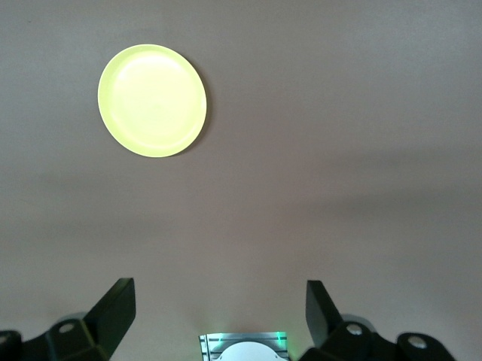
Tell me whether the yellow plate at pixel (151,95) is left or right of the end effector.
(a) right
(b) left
(b)
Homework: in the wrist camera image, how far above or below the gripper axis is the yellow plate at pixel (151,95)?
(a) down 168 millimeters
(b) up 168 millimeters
(b)
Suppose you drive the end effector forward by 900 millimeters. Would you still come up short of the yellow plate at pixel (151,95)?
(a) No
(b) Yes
(a)
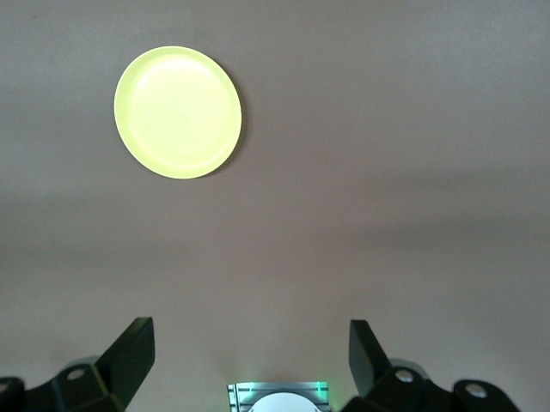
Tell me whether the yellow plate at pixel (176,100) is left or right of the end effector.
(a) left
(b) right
(a)
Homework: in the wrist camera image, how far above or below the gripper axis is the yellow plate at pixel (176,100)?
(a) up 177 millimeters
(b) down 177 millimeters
(a)
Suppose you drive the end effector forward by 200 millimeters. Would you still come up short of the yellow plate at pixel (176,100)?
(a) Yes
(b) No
(a)
